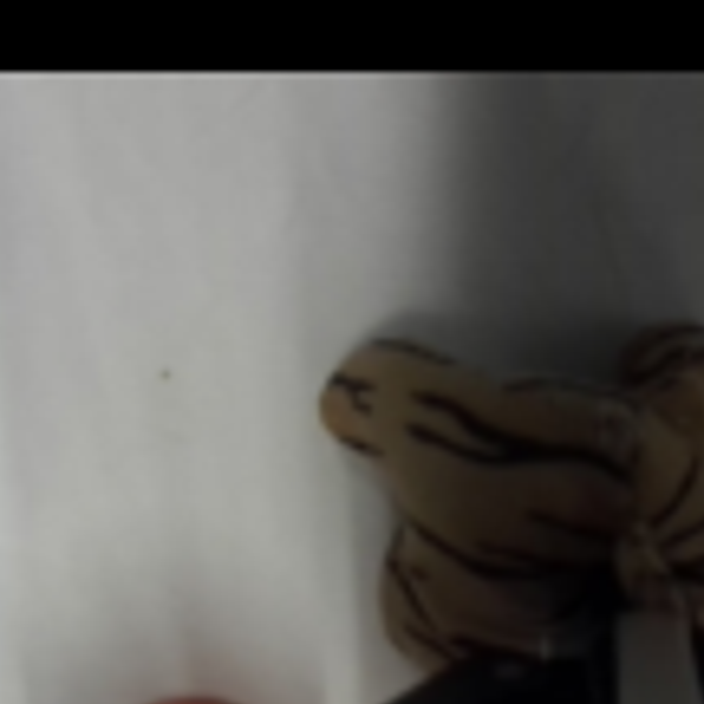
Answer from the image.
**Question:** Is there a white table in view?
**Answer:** Yes.

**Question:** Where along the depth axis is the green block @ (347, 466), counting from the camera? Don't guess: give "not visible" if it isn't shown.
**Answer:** not visible

